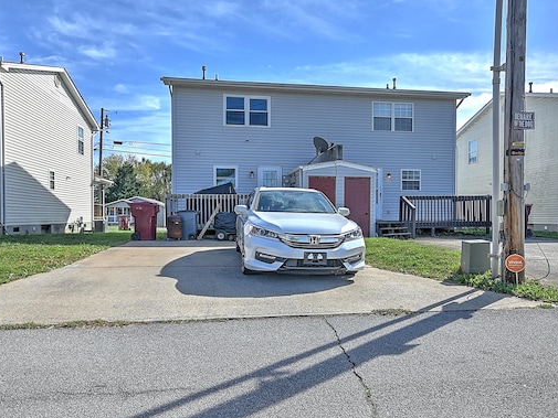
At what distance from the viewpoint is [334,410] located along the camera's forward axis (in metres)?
2.59

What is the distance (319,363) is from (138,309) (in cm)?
252

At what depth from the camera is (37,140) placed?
17.9 m

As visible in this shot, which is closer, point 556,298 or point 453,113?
point 556,298

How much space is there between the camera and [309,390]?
2.86m

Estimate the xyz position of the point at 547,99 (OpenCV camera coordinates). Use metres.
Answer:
(13.86, -5.64, 21.31)

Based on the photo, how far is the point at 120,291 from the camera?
227 inches

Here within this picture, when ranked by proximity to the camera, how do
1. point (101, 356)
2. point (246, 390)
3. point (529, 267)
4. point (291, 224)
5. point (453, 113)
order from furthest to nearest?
point (453, 113) → point (529, 267) → point (291, 224) → point (101, 356) → point (246, 390)

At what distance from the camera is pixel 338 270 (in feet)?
20.7

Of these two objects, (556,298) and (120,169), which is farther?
(120,169)

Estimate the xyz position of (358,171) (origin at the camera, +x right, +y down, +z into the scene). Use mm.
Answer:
(2960, -1388, 15438)

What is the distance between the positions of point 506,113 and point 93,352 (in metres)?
6.11

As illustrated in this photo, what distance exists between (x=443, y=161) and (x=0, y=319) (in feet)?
59.0

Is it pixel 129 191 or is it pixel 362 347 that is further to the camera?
pixel 129 191

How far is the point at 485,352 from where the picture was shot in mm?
3570

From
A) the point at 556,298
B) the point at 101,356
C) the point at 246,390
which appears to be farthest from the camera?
the point at 556,298

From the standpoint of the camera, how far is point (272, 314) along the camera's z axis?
4693mm

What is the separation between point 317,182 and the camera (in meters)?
15.4

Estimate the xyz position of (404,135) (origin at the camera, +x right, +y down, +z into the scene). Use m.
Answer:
(5.65, -3.31, 18.61)

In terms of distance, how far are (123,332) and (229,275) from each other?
3.05 metres

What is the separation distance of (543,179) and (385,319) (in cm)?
2155

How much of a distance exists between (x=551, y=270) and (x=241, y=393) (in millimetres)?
7012

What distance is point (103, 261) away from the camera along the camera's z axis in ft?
27.9
